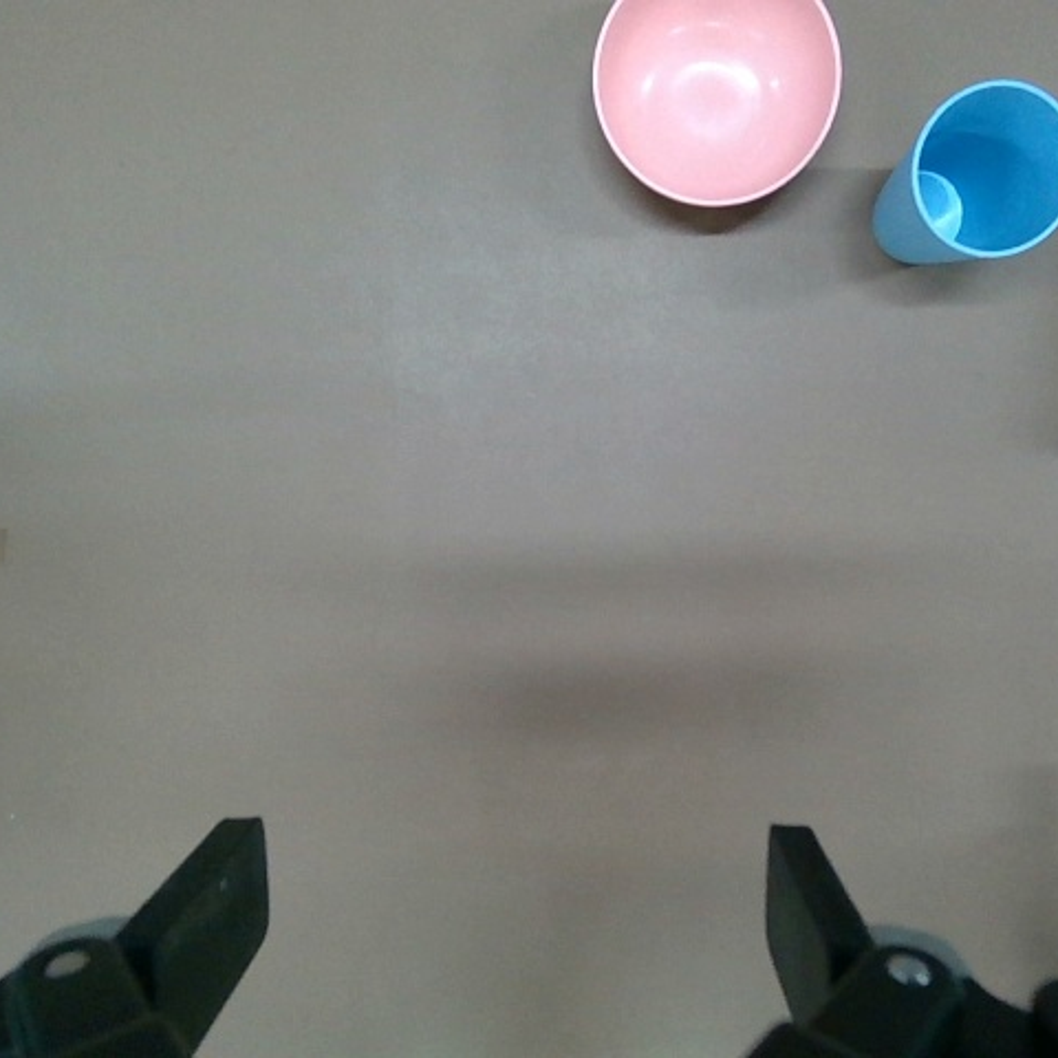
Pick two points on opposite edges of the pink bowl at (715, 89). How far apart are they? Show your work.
Physical size ≈ 13.5 cm
Opposite edges: (596, 102), (836, 102)
Size in pixels = 836 − 596 = 240 px
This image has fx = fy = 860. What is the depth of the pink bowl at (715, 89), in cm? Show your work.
Depth = focal length × physical size / size in pixels = 860 × 13.5 / 240 = 48.4 cm
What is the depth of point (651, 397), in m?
0.54
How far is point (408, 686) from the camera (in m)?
0.57
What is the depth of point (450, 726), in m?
0.57
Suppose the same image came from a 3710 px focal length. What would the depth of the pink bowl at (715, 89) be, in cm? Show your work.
Depth = focal length × physical size / size in pixels = 3710 × 13.5 / 240 = 208.7 cm
